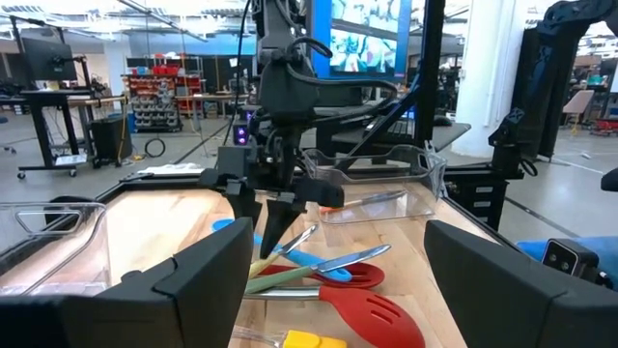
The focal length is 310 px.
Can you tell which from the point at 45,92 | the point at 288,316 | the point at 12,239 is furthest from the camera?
the point at 45,92

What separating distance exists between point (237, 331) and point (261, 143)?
0.206 metres

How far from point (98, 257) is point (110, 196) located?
0.256 m

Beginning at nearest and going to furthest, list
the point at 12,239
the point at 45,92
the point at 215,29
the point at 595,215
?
the point at 12,239
the point at 595,215
the point at 45,92
the point at 215,29

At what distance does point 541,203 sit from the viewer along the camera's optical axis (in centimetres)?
258.4

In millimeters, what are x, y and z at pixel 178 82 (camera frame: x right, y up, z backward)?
(-1915, 1368, -4464)

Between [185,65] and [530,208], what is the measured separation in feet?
14.869

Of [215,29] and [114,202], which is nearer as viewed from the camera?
[114,202]

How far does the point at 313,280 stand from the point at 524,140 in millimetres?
689

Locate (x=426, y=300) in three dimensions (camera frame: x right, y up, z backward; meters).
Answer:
(0.133, -0.141, -0.360)

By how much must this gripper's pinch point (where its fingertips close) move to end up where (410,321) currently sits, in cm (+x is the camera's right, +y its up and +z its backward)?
(8.7, -12.1, -19.5)

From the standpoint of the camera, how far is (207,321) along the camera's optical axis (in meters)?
0.071

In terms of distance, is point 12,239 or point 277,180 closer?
point 277,180

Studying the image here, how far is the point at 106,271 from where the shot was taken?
42.2 cm

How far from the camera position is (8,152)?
390.0 cm

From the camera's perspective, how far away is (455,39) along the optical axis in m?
4.022

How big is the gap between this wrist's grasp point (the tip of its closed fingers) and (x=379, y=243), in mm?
403

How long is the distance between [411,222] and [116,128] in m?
3.659

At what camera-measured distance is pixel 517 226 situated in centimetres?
223.1

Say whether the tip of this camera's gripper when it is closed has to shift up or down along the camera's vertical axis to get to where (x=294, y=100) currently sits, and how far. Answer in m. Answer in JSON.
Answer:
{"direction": "up", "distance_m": 0.101}

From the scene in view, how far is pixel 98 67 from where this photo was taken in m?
4.443

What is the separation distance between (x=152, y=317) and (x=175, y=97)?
488.7cm

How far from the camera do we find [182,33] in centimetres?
449.9

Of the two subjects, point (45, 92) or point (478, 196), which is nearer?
point (478, 196)

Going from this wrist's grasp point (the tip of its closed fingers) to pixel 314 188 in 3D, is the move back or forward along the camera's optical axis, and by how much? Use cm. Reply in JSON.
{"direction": "forward", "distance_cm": 25.1}

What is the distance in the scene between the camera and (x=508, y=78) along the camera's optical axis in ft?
11.083

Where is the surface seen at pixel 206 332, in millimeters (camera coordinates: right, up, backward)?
(-24, -35, -71)
